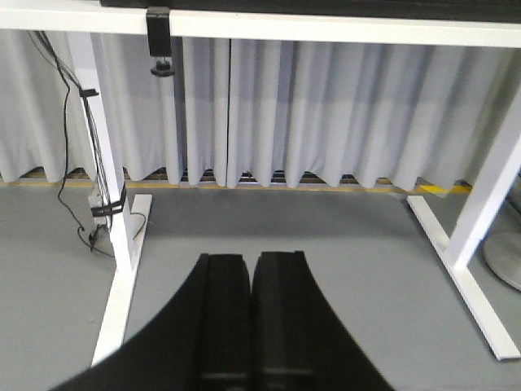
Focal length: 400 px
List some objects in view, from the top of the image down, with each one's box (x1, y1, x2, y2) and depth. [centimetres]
1. white metal table frame: [0, 0, 521, 363]; 55.3 cm
2. black clamp: [147, 7, 174, 77]; 54.4 cm
3. white curtain: [0, 31, 521, 190]; 148.6 cm
4. white power adapter: [88, 182, 107, 226]; 102.8 cm
5. black clamp: [91, 185, 126, 217]; 105.5 cm
6. round metal base: [483, 233, 521, 291]; 137.8 cm

